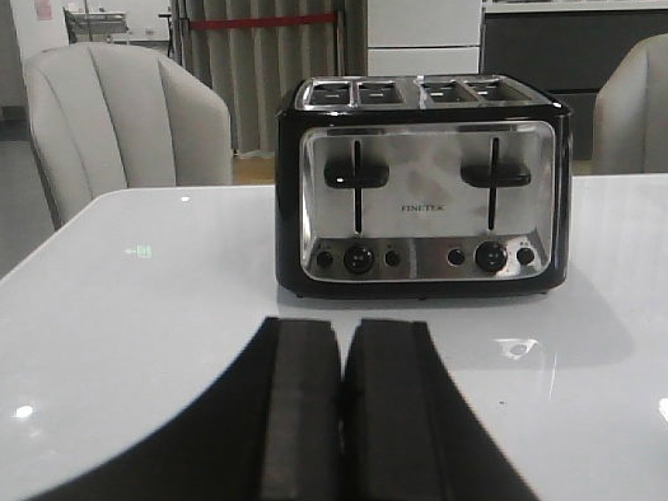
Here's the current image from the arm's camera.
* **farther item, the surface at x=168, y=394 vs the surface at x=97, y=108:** surface at x=97, y=108
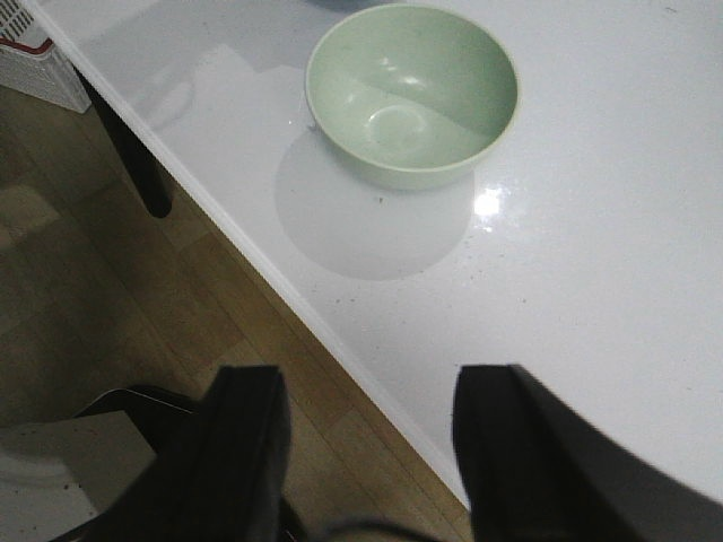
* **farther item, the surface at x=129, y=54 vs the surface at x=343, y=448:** surface at x=343, y=448
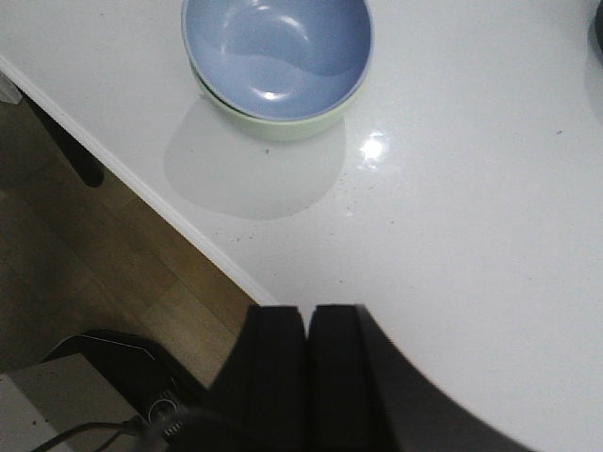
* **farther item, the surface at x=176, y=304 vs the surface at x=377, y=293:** surface at x=176, y=304
